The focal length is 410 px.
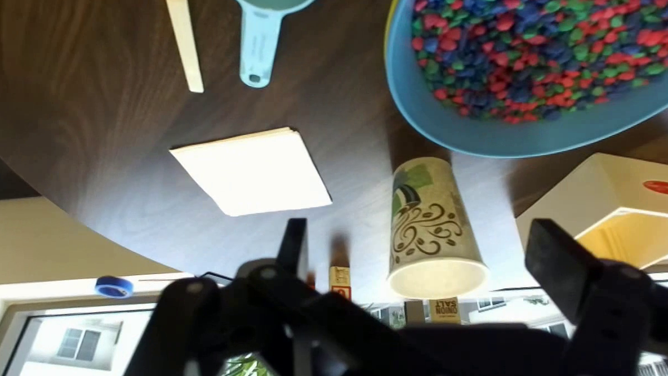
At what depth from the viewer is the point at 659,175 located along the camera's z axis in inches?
15.24

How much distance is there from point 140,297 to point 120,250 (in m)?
0.17

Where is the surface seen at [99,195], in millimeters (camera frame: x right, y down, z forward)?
(-256, 8, 451)

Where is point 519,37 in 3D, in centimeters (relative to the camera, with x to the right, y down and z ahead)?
(10.7, -8.7, 23.5)

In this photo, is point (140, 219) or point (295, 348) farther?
point (140, 219)

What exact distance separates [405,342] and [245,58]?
24.6 centimetres

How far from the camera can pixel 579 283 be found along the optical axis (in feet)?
0.41

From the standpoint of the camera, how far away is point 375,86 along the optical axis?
0.32 meters

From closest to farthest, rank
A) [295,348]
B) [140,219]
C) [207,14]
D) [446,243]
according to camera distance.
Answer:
[295,348]
[207,14]
[446,243]
[140,219]

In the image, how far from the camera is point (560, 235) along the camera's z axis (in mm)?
137

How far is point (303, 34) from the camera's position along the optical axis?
0.28 meters

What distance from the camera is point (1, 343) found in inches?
50.86

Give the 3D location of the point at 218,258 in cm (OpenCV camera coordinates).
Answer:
(-16.6, 10.1, 58.9)

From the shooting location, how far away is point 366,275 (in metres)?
0.65

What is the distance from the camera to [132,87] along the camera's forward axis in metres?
0.32

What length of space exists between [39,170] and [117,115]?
0.13 meters

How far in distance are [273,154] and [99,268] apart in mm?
1003

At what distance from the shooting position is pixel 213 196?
0.45m

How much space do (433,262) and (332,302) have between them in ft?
0.79

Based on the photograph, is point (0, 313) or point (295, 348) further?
point (0, 313)

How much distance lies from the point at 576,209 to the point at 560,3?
252 millimetres

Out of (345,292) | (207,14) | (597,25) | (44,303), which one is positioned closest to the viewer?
(597,25)

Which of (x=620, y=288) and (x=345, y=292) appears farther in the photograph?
(x=345, y=292)
